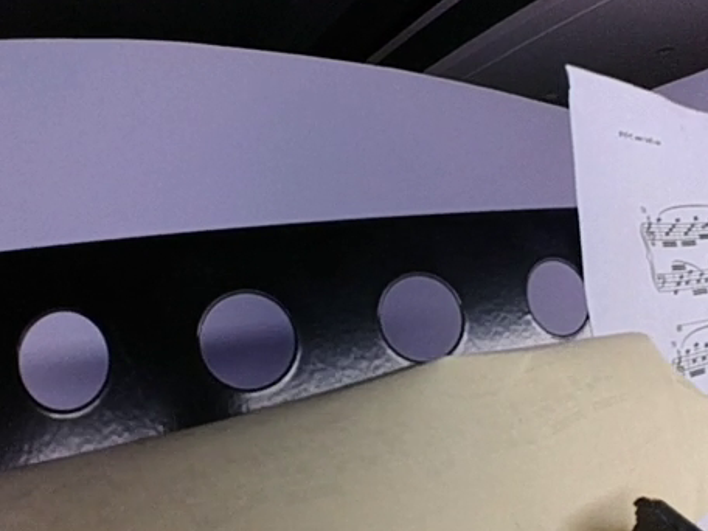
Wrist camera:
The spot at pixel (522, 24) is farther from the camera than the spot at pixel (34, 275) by 244.3 centimeters.
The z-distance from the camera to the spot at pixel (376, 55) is 279.7 centimeters.
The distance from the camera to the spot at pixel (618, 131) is 15.6 centimeters.
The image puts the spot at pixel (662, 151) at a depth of 16.1 centimeters.
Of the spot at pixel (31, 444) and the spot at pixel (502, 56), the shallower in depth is the spot at pixel (31, 444).
